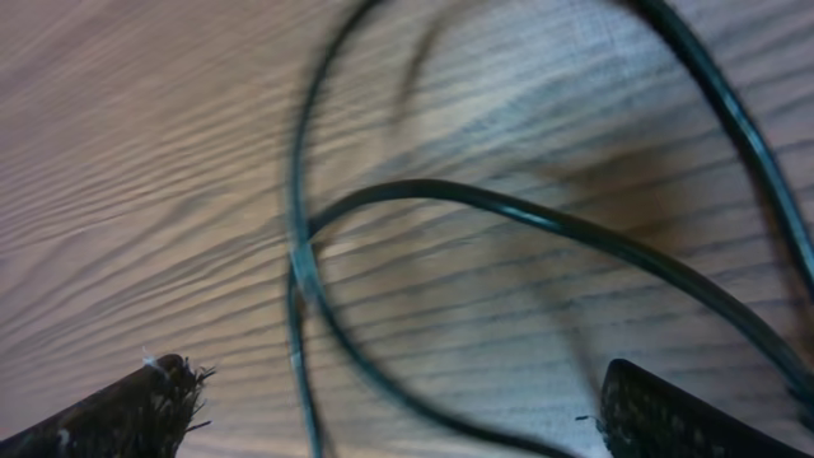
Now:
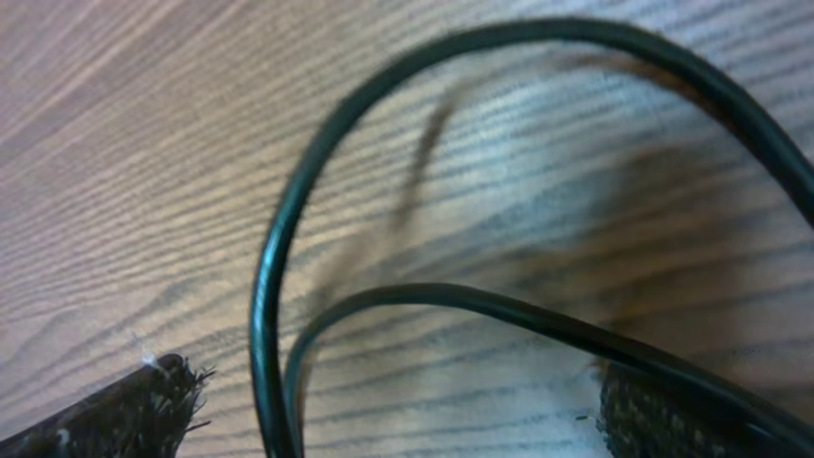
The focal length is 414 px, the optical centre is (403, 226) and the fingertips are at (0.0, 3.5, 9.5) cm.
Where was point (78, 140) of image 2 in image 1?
[86, 66]
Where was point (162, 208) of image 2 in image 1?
[175, 127]
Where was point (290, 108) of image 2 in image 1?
[296, 29]
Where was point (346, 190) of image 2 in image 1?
[347, 103]
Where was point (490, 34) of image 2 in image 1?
out of view
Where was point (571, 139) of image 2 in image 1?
[540, 51]
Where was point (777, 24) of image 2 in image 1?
out of view
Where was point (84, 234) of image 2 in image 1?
[95, 158]
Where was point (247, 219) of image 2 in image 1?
[258, 134]
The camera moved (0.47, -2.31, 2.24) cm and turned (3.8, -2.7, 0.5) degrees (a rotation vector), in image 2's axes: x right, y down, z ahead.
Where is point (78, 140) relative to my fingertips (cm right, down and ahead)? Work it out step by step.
Same point in image 1: (86, 66)
Lens distortion: small
Without the rotation = (86, 66) rotated by (-3.8, 2.7, -0.5) degrees = (121, 104)
Shift in x = 121 - 78 = 43 px
Pixels from centre = 121 - 403 = -282 px
Depth = (focal length * move right - pixels from centre * move ahead) / shift = (414 * 0.47 - (-282) * 2.24) / 43 = (194.58 - (-631.68)) / 43 = 826.26 / 43 = 19.2 cm
Right of the camera: about -15.3 cm
Down from the camera: about -4.1 cm
From the fingertips = (right, down, depth) - fingertips = (-15.3, -4.1, 19.2) - (0.0, 3.5, 9.5) = (-15.3, -7.6, 9.7) cm
Would closing now pinch that exact spot? no
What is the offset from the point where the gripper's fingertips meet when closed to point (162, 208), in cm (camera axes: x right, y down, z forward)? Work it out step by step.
Same point in image 1: (175, 127)
Lens distortion: small
Without the rotation = (175, 127) rotated by (-3.8, 2.7, -0.5) degrees = (202, 159)
Shift in y = 159 - 208 = -49 px
Pixels from centre = 159 - 226 = -67 px
Depth = (focal length * move down - pixels from centre * move ahead) / shift = (414 * (-2.31) - (-67) * 2.24) / (-49) = (-956.34 - (-150.08)) / (-49) = -806.26 / (-49) = 16.5 cm
Right of the camera = (x - centre x) * depth / focal length = (162 - 403) * 16.5 / 414 = -9.6 cm
Down from the camera = (y - centre y) * depth / focal length = (208 - 226) * 16.5 / 414 = -0.7 cm
From the fingertips = (right, down, depth) - fingertips = (-9.6, -0.7, 16.5) - (0.0, 3.5, 9.5) = (-9.6, -4.2, 7.0) cm
Would closing now pinch that exact spot? no
